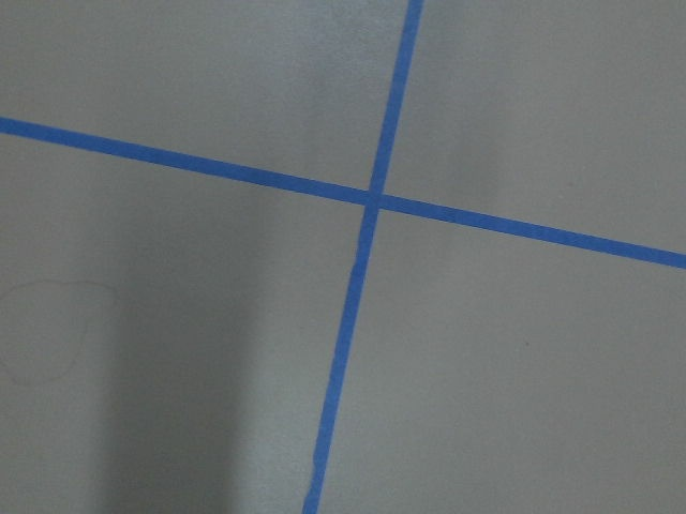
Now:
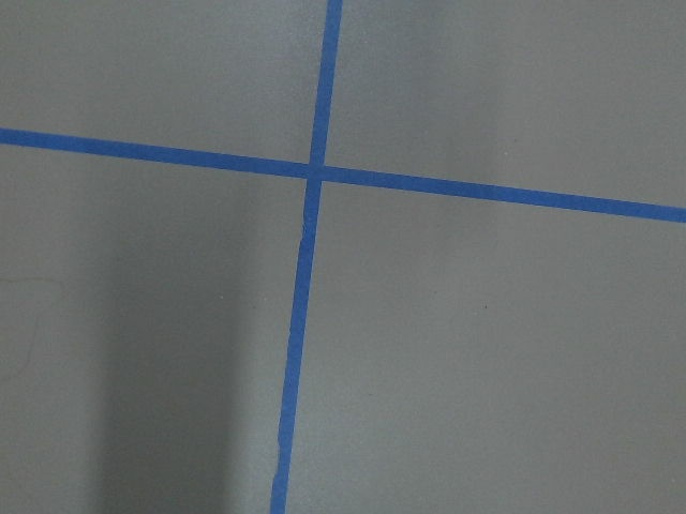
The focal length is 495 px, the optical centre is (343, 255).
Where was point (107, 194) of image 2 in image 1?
[169, 203]
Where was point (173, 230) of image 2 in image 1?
[229, 244]
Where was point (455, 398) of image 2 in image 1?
[489, 433]
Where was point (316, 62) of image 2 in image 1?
[385, 92]
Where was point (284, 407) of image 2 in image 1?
[322, 427]
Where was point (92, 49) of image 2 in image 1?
[167, 60]
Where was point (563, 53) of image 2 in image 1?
[623, 105]
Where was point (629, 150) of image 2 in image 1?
[678, 205]
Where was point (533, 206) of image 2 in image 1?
[581, 251]
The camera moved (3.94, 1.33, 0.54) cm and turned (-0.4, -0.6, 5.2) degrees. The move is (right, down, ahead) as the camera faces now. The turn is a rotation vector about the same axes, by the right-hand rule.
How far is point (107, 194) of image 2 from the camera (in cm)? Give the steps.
Match in image 1: (169, 203)
Lens distortion: small
Without the rotation = (169, 203) rotated by (0.4, 0.6, -5.2) degrees = (171, 215)
Disparity in x = 171 - 107 = 64 px
Pixels from centre = 171 - 343 = -172 px
Depth = (focal length * move right - pixels from centre * move ahead) / disparity = (495 * 3.94 - (-172) * 0.54) / 64 = (1950.3 - (-92.88)) / 64 = 2043.18 / 64 = 31.9 cm
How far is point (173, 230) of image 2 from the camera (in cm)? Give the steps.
Match in image 1: (229, 244)
Lens distortion: small
Without the rotation = (229, 244) rotated by (0.4, 0.6, -5.2) degrees = (234, 251)
Disparity in x = 234 - 173 = 61 px
Pixels from centre = 234 - 343 = -109 px
Depth = (focal length * move right - pixels from centre * move ahead) / disparity = (495 * 3.94 - (-109) * 0.54) / 61 = (1950.3 - (-58.86)) / 61 = 2009.16 / 61 = 32.9 cm
